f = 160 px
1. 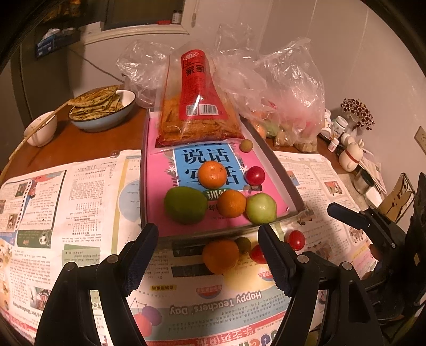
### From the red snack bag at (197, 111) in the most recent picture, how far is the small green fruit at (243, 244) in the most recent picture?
0.231 metres

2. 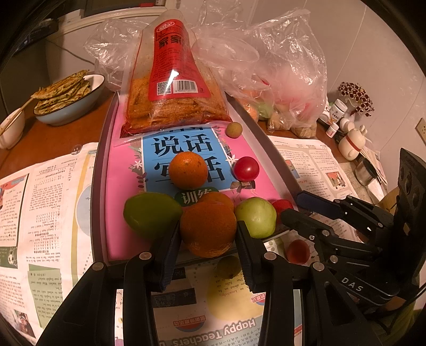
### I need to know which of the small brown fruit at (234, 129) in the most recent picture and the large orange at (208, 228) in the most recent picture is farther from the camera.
the small brown fruit

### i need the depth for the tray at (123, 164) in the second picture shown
0.186 metres

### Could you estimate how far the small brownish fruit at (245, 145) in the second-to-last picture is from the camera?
0.311 metres

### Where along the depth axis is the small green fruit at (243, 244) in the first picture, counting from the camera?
0.189 metres

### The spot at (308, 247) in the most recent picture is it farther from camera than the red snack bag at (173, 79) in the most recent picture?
no

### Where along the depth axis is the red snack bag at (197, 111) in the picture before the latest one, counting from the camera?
0.278 metres

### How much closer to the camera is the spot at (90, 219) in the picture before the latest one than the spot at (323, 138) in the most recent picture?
0.199 metres

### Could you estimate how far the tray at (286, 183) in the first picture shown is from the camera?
0.258 metres

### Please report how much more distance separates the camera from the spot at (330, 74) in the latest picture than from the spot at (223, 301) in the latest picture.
0.380 metres

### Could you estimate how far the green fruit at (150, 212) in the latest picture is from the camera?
0.123 metres

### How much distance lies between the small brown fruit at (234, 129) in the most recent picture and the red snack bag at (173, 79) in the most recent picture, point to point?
0.121 metres

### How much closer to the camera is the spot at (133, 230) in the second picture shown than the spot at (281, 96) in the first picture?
0.172 metres

